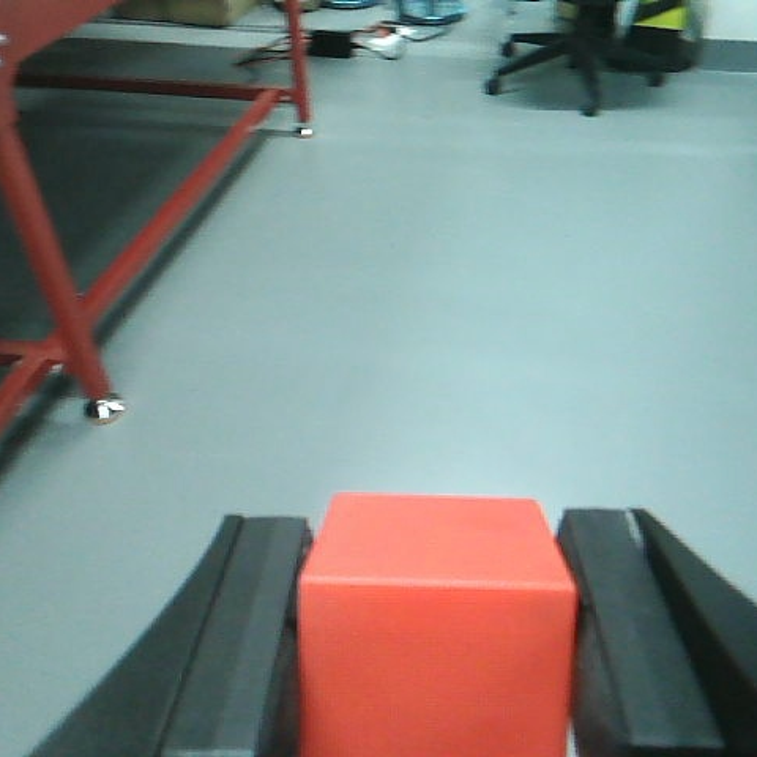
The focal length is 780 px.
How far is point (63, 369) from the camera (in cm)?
169.3
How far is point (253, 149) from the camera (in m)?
2.54
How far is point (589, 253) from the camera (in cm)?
201.4
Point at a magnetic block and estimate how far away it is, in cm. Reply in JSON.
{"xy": [437, 633], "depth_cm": 9.7}
